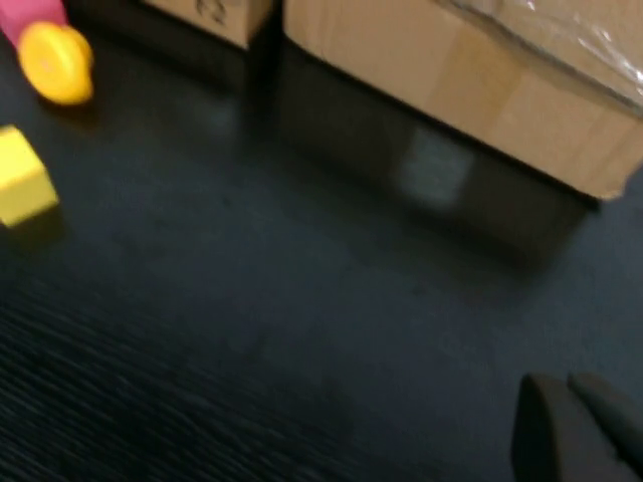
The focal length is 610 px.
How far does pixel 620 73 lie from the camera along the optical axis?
1.265 feet

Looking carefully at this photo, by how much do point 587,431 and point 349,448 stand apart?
258 millimetres

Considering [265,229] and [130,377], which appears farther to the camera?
[265,229]

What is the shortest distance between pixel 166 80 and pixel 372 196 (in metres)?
0.17

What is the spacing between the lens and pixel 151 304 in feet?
1.15

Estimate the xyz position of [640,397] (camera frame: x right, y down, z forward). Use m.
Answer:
(0.207, 0.092, 0.396)

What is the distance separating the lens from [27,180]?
0.35 meters

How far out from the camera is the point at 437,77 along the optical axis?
454 millimetres

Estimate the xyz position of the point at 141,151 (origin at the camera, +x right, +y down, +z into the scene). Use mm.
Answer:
(-115, -67, 397)

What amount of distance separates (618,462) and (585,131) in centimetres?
39.7

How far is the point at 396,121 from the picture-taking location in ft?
1.51

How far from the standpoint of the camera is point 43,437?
0.31 metres

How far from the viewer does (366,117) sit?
17.94 inches

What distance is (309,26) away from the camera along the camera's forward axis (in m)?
0.47

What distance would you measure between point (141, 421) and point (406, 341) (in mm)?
161

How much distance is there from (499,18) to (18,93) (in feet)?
1.03

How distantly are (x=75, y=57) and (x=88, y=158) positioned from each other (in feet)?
0.21

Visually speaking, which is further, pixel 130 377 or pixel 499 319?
pixel 499 319

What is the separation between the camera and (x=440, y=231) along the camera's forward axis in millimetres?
416

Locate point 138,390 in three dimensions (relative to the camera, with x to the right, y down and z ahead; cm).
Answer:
(-9.6, 7.2, 32.6)

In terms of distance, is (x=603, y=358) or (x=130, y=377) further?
(x=603, y=358)
